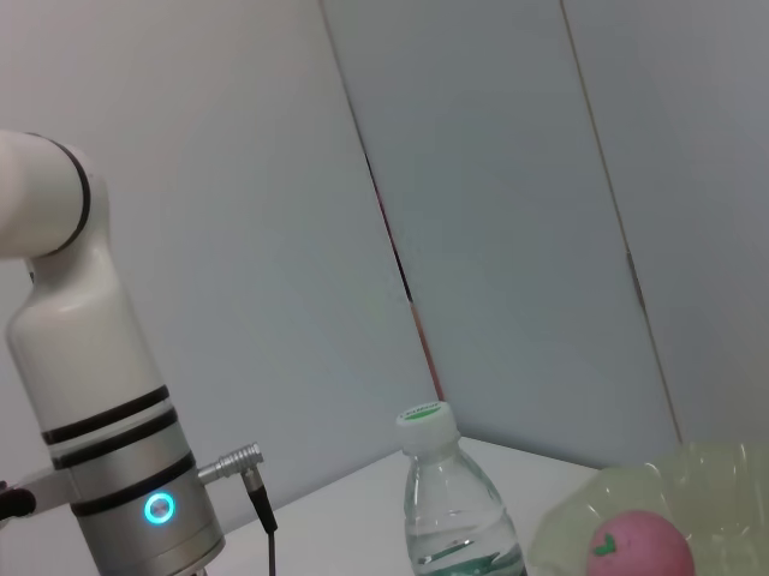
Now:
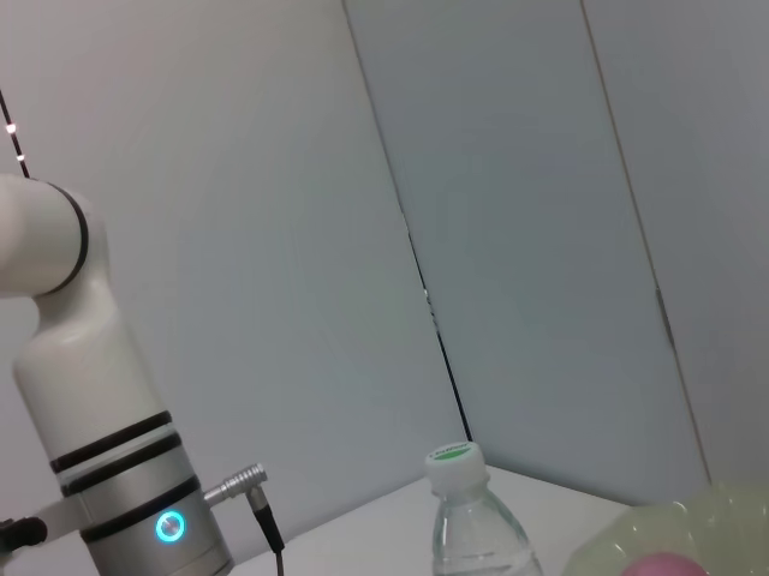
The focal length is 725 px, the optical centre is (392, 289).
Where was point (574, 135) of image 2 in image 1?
[545, 100]
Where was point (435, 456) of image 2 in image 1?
[406, 416]
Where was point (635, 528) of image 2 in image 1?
[608, 490]
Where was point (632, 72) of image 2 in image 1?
[600, 33]
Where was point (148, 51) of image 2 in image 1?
[112, 22]
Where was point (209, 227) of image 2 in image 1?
[179, 202]
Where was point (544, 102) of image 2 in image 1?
[514, 68]
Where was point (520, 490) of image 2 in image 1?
[497, 459]
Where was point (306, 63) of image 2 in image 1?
[276, 34]
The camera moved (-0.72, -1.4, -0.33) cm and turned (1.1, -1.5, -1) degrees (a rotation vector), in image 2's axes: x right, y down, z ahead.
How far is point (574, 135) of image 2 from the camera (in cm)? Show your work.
Match in image 1: (545, 100)
Lens distortion: small
With the camera's turn undone = (545, 100) rotated by (-1.1, 1.5, 1) degrees = (567, 117)
Disparity in y = 117 - 135 = -18 px
Pixels from centre = 117 - 289 = -172 px
Depth = (focal length × move down - pixels from centre × move ahead) / disparity = (725 × (-1.4) - (-172) × (-0.33)) / (-18) = (-1015 - 56.76) / (-18) = -1071.76 / (-18) = 59.5 cm
